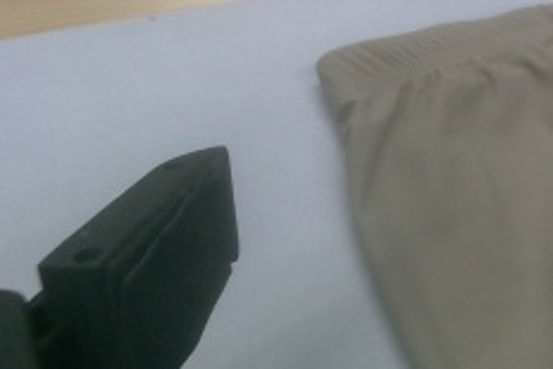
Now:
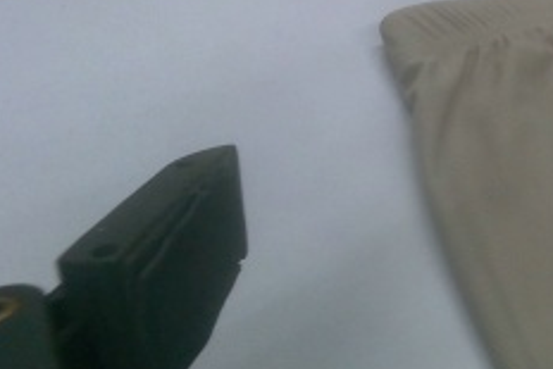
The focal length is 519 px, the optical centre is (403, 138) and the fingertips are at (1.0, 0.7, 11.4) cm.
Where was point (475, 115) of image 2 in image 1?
[408, 148]
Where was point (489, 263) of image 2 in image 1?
[421, 295]
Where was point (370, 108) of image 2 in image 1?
[306, 148]
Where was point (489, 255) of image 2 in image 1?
[421, 287]
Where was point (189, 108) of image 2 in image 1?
[125, 156]
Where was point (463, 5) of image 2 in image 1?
[397, 42]
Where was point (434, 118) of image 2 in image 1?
[367, 153]
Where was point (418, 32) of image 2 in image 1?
[352, 70]
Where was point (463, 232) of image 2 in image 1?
[395, 266]
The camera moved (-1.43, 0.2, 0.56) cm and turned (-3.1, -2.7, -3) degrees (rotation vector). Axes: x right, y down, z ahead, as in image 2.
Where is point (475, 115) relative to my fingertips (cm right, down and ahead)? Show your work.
Same point in image 1: (408, 148)
Lens distortion: small
With the camera's turn undone = (408, 148) rotated by (3.1, 2.7, 3) degrees = (433, 121)
Shift in x = 433 - 475 = -42 px
Pixels from centre = 433 - 403 = 30 px
Depth = (focal length × move right - pixels from centre × move ahead) / shift = (519 × (-1.43) - 30 × 0.56) / (-42) = (-742.17 - 16.8) / (-42) = -758.97 / (-42) = 18.1 cm
Right of the camera = (x - centre x) × depth / focal length = (475 - 403) × 18.1 / 519 = 2.5 cm
Down from the camera = (y - centre y) × depth / focal length = (115 - 138) × 18.1 / 519 = -0.8 cm
Offset = (right, down, depth) - fingertips = (2.5, -0.8, 18.1) - (1.0, 0.7, 11.4) = (1.5, -1.5, 6.7) cm
Would closing now pinch that exact spot? no
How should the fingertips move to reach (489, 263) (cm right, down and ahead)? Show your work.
Same point in image 1: (421, 295)
Lens distortion: small
With the camera's turn undone = (421, 295) rotated by (3.1, 2.7, 3) degrees = (438, 267)
Shift in x = 438 - 489 = -51 px
Pixels from centre = 438 - 403 = 35 px
Depth = (focal length × move right - pixels from centre × move ahead) / shift = (519 × (-1.43) - 35 × 0.56) / (-51) = (-742.17 - 19.6) / (-51) = -761.77 / (-51) = 14.9 cm
Right of the camera = (x - centre x) × depth / focal length = (489 - 403) × 14.9 / 519 = 2.5 cm
Down from the camera = (y - centre y) × depth / focal length = (263 - 138) × 14.9 / 519 = 3.6 cm
Offset = (right, down, depth) - fingertips = (2.5, 3.6, 14.9) - (1.0, 0.7, 11.4) = (1.5, 2.9, 3.5) cm
Would closing now pinch that exact spot? no
